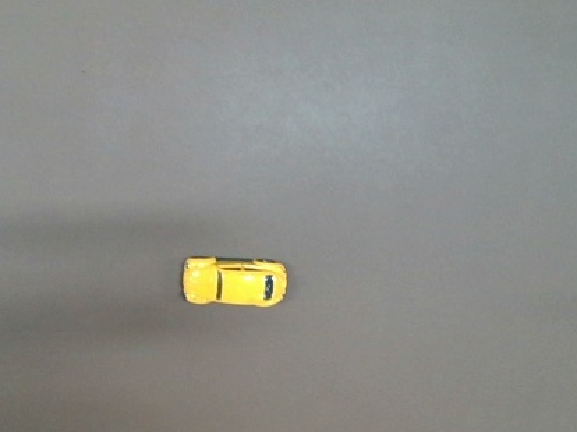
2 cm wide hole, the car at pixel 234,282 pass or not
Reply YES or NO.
NO
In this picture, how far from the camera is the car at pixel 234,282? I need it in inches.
Roughly 21.4 in.
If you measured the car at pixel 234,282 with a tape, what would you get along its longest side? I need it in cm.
About 10.9 cm.
